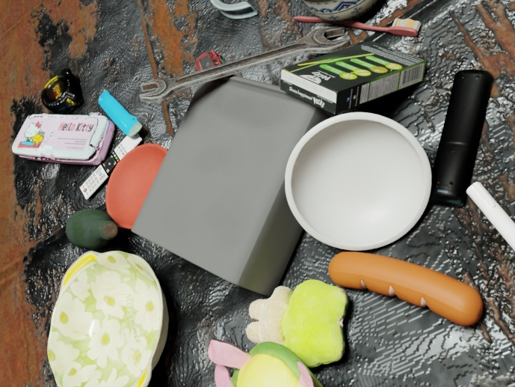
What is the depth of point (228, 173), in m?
0.768
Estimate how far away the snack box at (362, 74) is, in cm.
75.4
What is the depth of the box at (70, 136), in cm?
107.4
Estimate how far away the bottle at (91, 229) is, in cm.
89.3
